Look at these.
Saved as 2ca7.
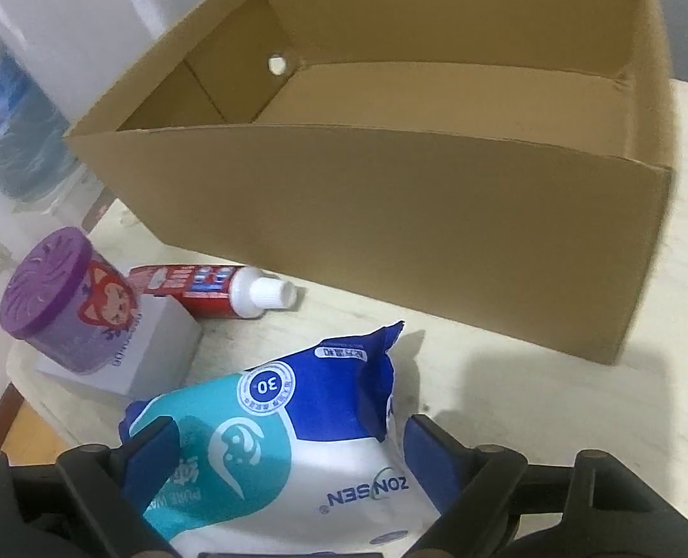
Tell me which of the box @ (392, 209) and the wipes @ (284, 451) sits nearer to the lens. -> the wipes
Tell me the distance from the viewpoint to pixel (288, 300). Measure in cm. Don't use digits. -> twenty-four centimetres
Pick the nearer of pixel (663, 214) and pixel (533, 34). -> pixel (663, 214)
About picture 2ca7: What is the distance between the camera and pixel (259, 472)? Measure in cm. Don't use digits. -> eleven centimetres
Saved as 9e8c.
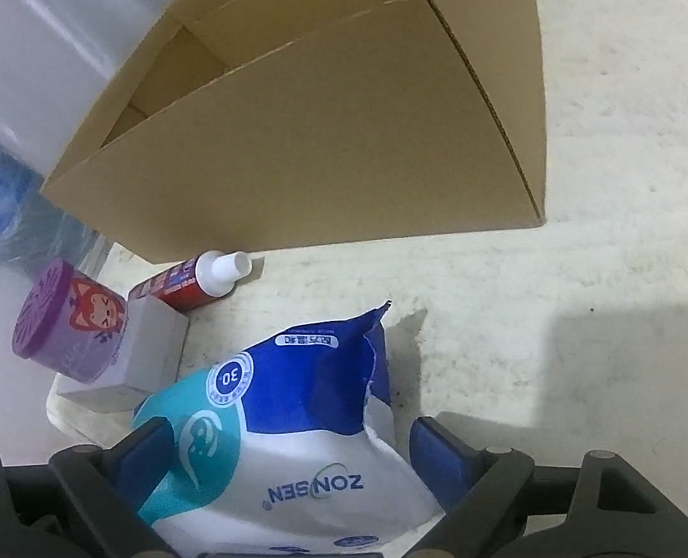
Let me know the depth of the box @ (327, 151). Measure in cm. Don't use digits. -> seventeen centimetres
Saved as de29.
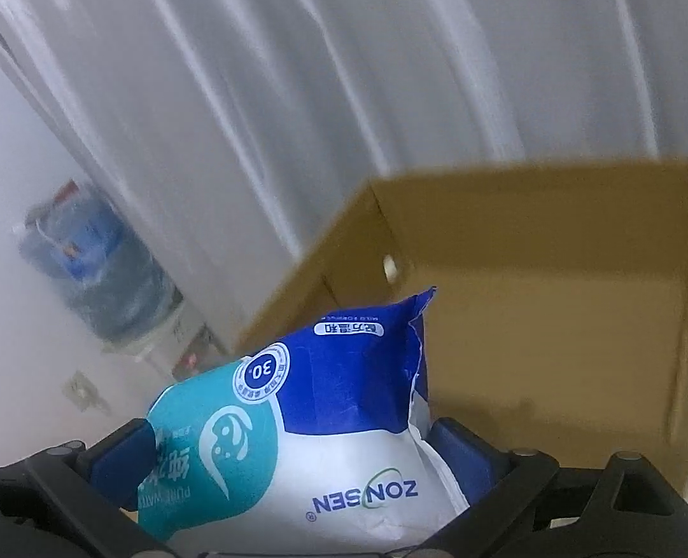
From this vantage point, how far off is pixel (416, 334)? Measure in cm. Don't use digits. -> thirteen centimetres
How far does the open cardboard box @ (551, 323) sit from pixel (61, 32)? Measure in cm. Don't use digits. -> seventy-nine centimetres
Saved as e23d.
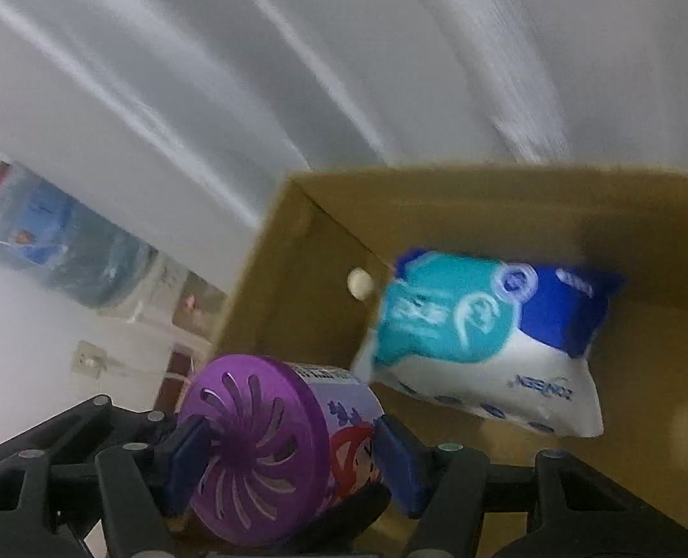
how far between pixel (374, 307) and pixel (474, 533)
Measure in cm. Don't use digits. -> twenty-five centimetres
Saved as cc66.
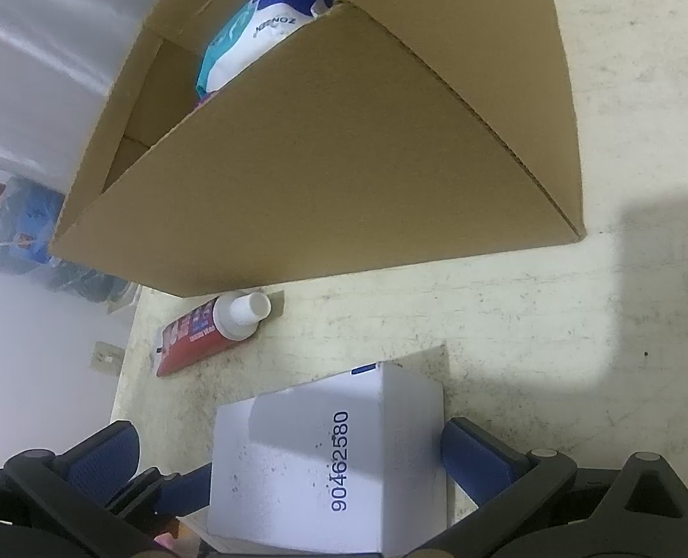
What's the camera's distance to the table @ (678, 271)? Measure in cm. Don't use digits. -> eleven centimetres
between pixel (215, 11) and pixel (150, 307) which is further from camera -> pixel (150, 307)
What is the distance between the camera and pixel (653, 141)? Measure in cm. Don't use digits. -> thirteen centimetres
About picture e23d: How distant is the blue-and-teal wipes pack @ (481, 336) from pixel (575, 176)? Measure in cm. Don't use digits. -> eight centimetres
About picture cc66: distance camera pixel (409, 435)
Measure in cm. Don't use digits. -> twelve centimetres
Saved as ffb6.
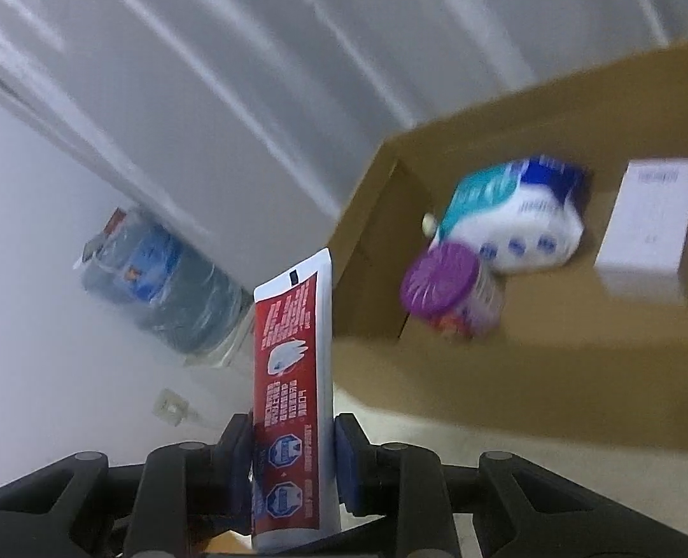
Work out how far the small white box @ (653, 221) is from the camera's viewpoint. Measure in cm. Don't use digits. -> twenty-five centimetres
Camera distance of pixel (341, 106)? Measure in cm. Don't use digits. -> sixty-one centimetres
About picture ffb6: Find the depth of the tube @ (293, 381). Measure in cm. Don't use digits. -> fourteen centimetres
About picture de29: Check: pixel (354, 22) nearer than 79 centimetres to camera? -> yes
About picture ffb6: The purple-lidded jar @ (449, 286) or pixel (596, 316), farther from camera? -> the purple-lidded jar @ (449, 286)
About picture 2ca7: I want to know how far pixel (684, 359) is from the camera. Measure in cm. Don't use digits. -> sixteen centimetres
